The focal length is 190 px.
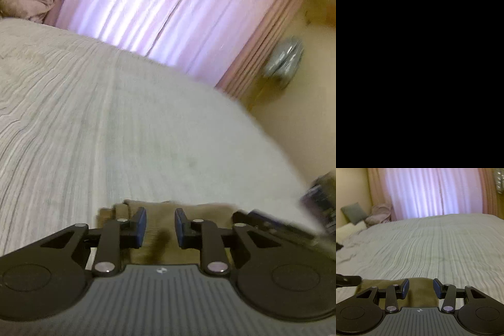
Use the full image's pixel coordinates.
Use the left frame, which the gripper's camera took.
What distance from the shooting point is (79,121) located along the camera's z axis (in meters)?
0.349

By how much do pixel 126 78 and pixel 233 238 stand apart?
27.58 inches

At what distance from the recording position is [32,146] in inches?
9.44

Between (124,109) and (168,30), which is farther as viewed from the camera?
(168,30)

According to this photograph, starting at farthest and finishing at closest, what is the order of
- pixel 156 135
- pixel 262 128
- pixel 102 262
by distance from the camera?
1. pixel 262 128
2. pixel 156 135
3. pixel 102 262

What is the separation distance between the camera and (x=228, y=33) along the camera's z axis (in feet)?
4.983

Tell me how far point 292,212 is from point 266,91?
6.442 feet

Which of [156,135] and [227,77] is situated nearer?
[156,135]

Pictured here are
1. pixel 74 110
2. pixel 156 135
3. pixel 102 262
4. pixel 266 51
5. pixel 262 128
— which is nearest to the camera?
pixel 102 262

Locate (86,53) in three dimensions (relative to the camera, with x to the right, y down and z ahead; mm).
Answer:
(-354, -495, 666)

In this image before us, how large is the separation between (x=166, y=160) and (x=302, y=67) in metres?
2.287

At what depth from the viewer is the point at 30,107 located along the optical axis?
292mm

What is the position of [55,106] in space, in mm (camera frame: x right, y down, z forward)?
(-237, -129, 337)

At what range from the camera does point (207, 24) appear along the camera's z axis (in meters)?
1.428

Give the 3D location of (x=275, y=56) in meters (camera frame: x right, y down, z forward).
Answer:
(1.200, -1.212, 1.590)

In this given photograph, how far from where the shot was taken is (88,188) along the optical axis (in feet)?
0.822

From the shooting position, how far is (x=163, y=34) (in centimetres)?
144.9

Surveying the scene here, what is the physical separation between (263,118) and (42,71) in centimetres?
232.0

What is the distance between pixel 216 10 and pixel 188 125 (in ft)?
5.279

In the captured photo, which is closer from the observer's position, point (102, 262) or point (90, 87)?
point (102, 262)

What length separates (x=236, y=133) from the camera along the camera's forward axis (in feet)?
2.716

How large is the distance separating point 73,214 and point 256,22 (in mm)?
2269

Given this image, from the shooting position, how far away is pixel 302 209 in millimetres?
626
